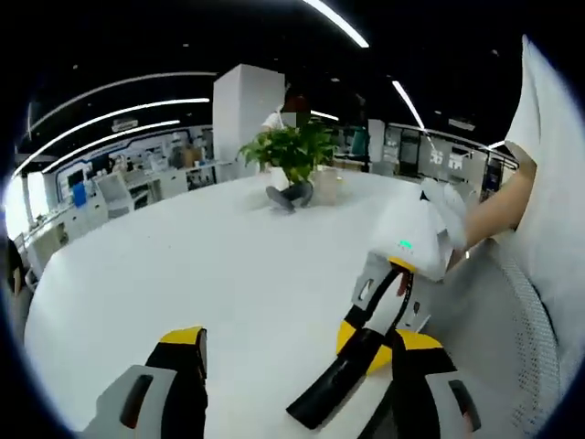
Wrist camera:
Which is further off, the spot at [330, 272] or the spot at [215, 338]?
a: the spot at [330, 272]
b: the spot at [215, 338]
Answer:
a
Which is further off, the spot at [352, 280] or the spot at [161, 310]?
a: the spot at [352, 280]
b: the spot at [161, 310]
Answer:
a
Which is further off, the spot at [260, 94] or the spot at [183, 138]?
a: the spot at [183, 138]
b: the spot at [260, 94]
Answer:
a
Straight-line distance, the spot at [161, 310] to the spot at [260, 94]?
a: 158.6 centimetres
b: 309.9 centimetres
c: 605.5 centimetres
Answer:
b
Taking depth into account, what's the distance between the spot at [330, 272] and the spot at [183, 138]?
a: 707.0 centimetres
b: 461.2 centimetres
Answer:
b
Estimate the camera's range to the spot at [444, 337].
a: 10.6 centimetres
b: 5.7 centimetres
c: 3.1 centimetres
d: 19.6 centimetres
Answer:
d
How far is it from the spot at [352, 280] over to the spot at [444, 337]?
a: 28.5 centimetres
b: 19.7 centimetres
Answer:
b
